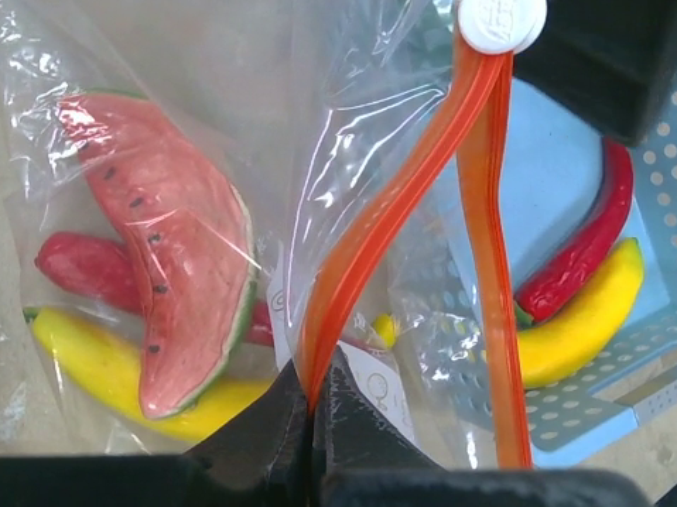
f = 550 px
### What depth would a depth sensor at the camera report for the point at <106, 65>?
28.5cm

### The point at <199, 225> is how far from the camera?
23.9cm

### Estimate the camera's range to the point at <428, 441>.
30.6cm

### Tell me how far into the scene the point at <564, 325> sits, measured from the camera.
31.5cm

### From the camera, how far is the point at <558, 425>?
26.8cm

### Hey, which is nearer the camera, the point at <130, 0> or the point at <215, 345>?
the point at <215, 345>

